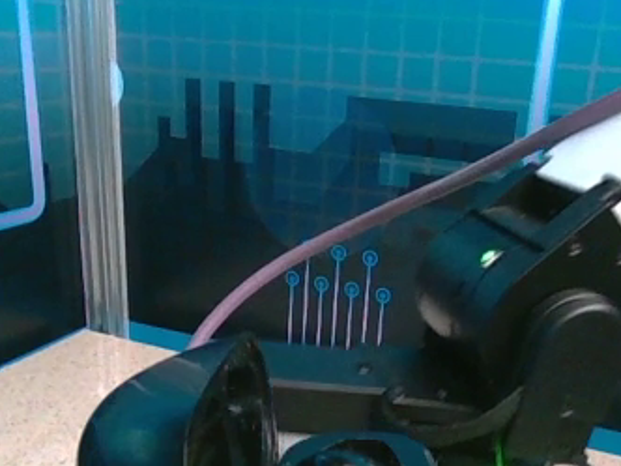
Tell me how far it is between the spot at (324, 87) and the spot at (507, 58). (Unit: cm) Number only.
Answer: 18.8
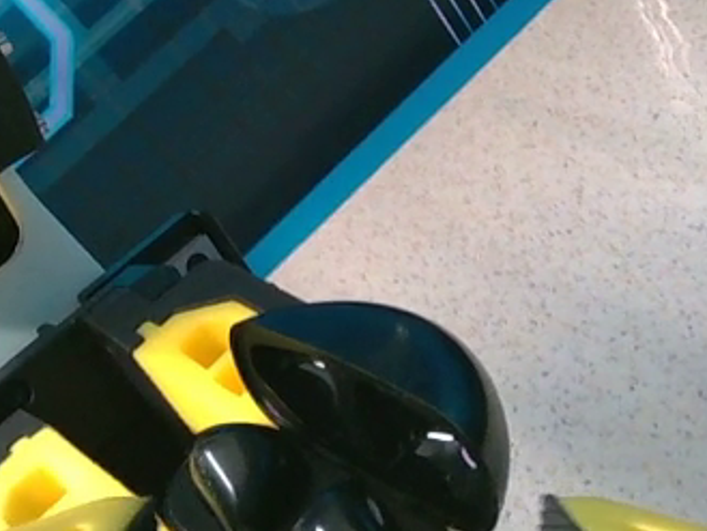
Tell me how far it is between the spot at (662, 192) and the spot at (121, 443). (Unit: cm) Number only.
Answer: 44.5
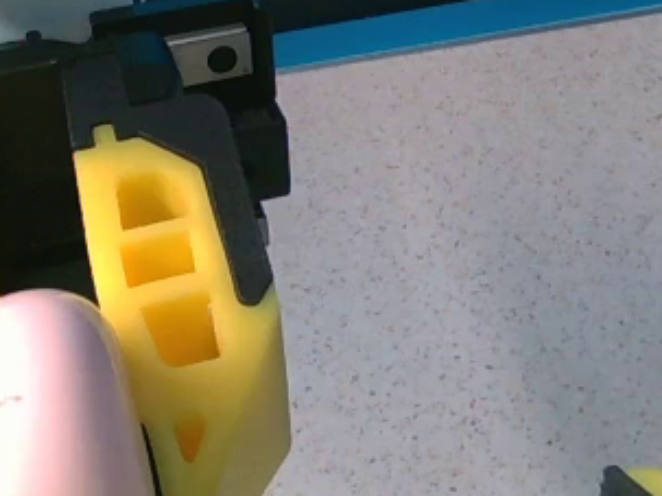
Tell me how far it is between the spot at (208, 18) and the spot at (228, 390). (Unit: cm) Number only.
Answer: 8.0
